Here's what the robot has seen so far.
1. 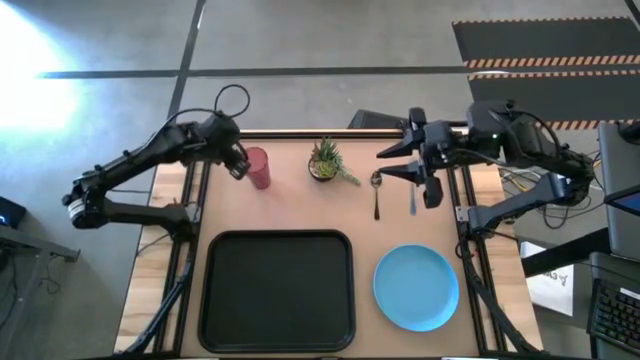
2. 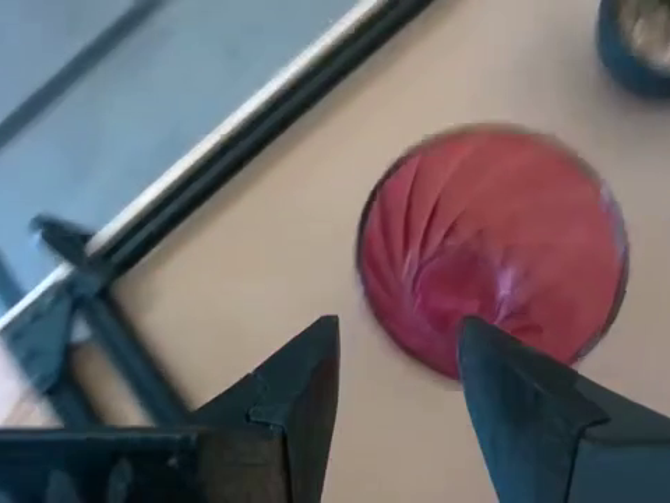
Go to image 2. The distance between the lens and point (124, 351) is 348mm.
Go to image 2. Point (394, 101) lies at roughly 354mm from the camera.
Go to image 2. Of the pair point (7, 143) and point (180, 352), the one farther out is point (7, 143).
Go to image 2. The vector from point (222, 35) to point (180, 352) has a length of 1392mm.
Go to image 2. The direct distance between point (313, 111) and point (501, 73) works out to 149mm.
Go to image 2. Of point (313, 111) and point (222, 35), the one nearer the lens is point (313, 111).
